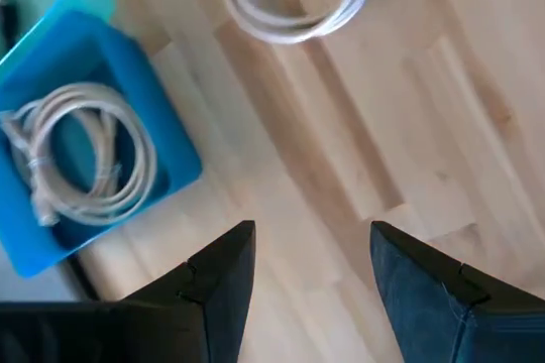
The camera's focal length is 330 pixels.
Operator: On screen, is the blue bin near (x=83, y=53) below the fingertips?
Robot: No.
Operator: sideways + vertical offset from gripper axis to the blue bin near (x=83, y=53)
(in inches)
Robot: Left: 8.9 in; up: 2.7 in.
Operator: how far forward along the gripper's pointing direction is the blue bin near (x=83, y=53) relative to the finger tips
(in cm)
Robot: 26.8 cm.
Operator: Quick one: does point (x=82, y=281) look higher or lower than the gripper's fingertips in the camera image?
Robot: Lower.
